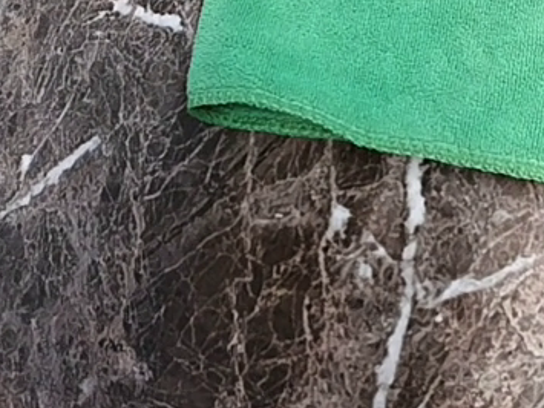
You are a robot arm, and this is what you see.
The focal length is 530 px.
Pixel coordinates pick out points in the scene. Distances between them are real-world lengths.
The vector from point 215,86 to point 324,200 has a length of 5.1 cm.
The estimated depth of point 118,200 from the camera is 19.7 cm.
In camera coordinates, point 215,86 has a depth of 16.7 cm.
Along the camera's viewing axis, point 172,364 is 18.4 cm out.
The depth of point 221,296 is 18.1 cm.
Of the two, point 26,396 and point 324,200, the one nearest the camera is point 324,200.
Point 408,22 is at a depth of 15.6 cm.
